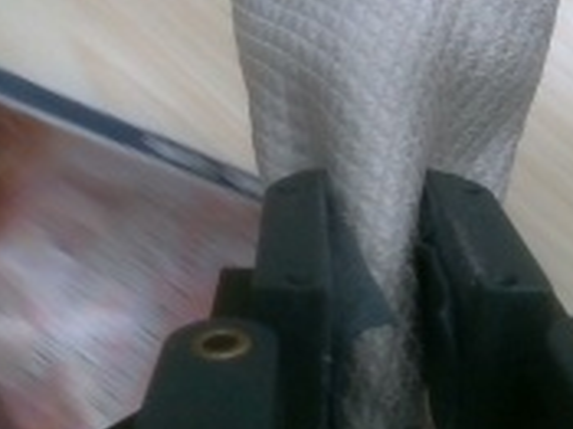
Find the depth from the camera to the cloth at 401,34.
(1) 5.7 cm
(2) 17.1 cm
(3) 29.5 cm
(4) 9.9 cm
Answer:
4
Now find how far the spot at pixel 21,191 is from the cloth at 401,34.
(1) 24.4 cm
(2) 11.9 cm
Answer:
2
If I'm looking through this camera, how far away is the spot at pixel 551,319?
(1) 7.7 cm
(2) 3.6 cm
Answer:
1
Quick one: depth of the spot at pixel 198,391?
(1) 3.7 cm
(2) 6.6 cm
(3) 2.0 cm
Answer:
2
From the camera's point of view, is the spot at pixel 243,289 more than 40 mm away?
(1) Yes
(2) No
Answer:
1
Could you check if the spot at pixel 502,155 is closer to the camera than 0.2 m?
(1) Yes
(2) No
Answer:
1
